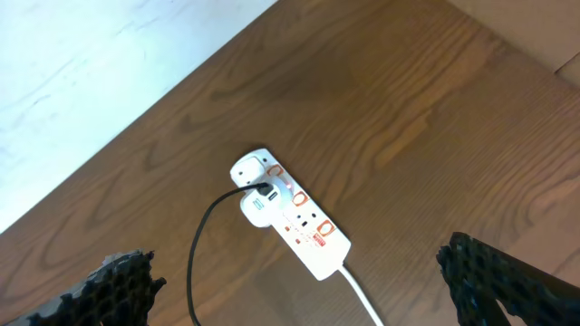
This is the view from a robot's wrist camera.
Operator: What depth does the camera see the socket at, in millimeters?
Robot: 415mm
